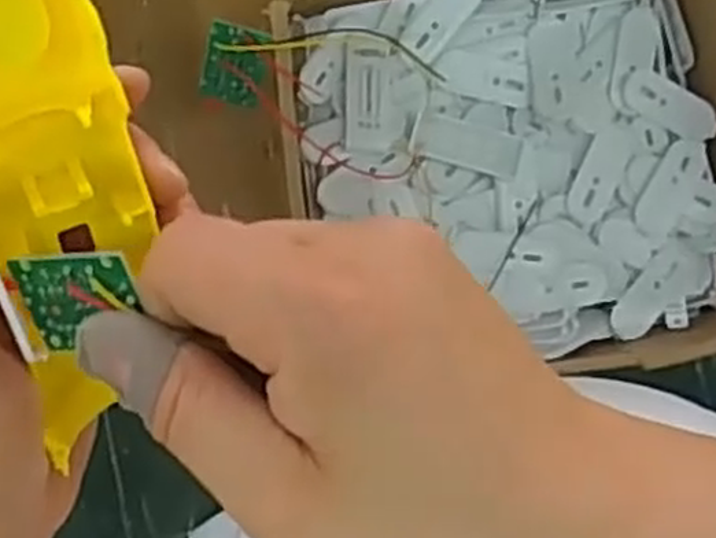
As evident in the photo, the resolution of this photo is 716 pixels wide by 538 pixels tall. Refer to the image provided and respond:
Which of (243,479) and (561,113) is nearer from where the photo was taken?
(243,479)

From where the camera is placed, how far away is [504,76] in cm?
48.0

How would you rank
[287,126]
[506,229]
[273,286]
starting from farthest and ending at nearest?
[506,229]
[287,126]
[273,286]

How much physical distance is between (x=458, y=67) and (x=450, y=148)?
0.041m

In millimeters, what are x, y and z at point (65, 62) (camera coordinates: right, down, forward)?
(-67, -48, 236)

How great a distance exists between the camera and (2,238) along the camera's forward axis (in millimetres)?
247

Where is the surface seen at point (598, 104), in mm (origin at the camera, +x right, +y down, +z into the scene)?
(112, -76, 477)

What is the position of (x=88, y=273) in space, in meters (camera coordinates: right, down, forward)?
(-0.059, 0.001, 0.229)

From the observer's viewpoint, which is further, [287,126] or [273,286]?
[287,126]

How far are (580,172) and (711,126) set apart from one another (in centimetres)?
6.7

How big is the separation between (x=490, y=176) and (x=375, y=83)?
0.222ft

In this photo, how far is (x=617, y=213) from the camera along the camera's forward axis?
478mm

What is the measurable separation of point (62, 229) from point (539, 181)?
0.268 m

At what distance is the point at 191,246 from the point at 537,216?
28.5cm

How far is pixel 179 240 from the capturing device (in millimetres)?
216

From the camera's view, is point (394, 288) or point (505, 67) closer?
point (394, 288)

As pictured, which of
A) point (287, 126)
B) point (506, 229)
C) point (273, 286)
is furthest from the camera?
point (506, 229)

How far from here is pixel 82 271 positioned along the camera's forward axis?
9.01 inches

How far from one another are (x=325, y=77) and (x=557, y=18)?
0.376 feet

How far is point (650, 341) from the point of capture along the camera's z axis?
47.9cm

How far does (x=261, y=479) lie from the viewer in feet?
0.680

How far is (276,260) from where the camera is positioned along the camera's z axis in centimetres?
20.4

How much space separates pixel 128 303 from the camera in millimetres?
228
